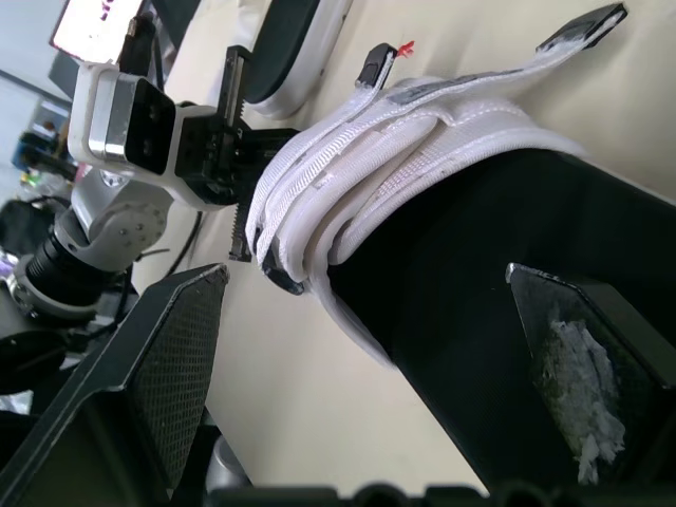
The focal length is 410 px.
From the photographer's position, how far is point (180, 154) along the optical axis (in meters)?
0.227

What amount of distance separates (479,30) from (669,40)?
85 millimetres

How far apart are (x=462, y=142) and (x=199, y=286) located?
85mm

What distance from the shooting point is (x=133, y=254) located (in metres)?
0.313

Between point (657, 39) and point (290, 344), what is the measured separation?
209 millimetres

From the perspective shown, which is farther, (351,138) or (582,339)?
(351,138)

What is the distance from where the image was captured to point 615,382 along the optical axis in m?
0.065

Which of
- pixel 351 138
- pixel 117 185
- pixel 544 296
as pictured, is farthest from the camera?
pixel 117 185

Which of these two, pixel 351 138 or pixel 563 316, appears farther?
pixel 351 138

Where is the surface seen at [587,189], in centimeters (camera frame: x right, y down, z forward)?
(6.8, -1.9, 10.9)

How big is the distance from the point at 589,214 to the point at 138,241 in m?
0.293

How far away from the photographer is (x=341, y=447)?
0.188m

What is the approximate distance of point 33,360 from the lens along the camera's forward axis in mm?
315

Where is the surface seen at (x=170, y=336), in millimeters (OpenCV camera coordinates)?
(-28, 13, 69)

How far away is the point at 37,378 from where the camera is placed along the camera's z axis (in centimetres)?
32.7

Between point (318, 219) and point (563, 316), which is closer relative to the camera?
point (563, 316)

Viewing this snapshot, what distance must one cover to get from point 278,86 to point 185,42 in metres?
0.418

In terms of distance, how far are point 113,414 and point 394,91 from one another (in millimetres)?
126

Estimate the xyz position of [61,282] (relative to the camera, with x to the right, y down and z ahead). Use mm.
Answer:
(-203, 17, 302)

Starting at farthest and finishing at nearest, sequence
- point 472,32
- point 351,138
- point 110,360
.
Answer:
point 472,32
point 351,138
point 110,360

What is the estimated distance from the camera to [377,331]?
0.483 feet

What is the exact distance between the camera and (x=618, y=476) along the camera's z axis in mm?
64

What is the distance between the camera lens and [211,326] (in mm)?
91
